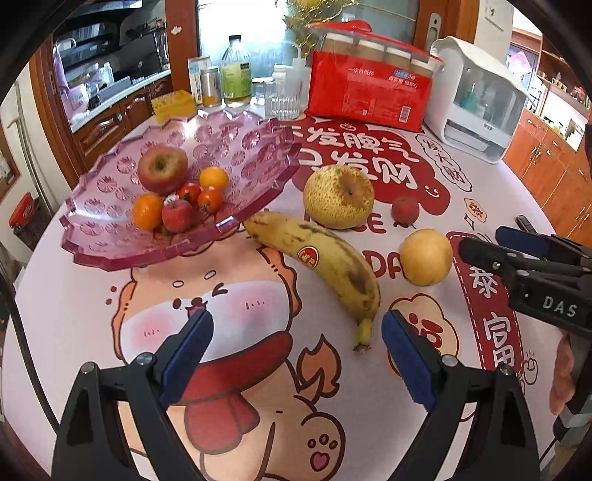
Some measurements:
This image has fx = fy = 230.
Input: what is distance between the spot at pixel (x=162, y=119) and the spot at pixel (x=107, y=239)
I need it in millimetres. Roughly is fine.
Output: 397 mm
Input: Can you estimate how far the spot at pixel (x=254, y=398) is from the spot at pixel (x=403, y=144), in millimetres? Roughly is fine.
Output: 477 mm
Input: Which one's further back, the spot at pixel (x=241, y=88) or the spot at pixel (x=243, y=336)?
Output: the spot at pixel (x=241, y=88)
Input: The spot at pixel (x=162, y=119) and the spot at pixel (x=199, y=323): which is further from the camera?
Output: the spot at pixel (x=162, y=119)
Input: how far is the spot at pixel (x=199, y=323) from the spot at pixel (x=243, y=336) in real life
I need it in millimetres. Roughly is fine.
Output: 75 mm
